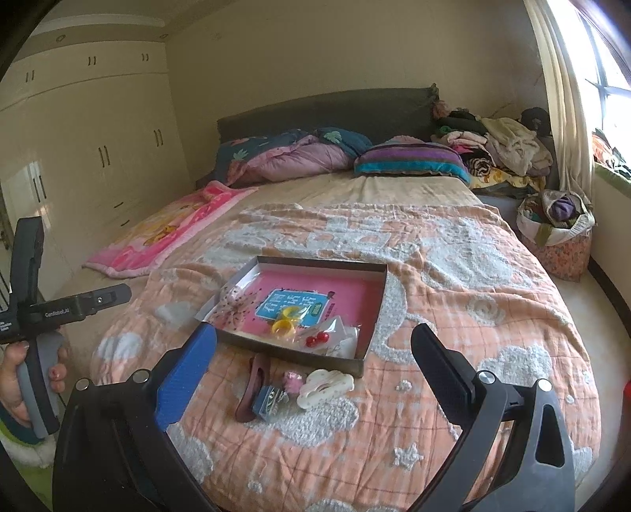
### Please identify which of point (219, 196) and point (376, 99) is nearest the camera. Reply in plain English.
Between point (219, 196) and point (376, 99), the lens is nearest to point (219, 196).

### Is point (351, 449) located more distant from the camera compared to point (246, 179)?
No.

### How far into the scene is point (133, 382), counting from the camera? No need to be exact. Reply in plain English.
The distance between the camera and point (133, 382) comes out to 6 cm.

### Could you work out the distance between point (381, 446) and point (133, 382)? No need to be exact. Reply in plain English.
Taking depth into account, point (381, 446) and point (133, 382) are 27 cm apart.

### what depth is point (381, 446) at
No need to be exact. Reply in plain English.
The depth at point (381, 446) is 21 cm.

